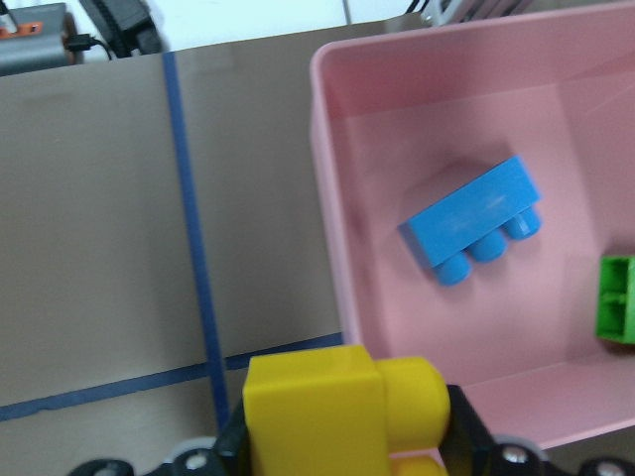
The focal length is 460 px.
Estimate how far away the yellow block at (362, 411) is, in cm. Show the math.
Real size ≈ 5.8 cm
Opposite edges: (245, 411), (448, 411)
Size in pixels = 448 - 245 = 203 px
Distance from the camera = focal length * real size / size in pixels = 460 * 5.8 / 203 = 13.1 cm
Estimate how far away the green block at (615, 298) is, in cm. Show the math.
Real size ≈ 6.3 cm
Opposite edges: (615, 256), (615, 340)
Size in pixels = 340 - 256 = 84 px
Distance from the camera = focal length * real size / size in pixels = 460 * 6.3 / 84 = 34.5 cm
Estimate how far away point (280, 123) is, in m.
0.36
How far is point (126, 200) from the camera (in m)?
0.34
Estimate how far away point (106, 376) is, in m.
0.33
